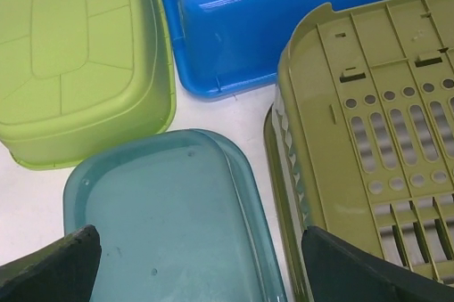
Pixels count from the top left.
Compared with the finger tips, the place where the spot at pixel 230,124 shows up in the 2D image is higher.
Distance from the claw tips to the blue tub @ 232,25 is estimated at 13.0 in.
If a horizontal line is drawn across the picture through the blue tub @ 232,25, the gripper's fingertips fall below it.
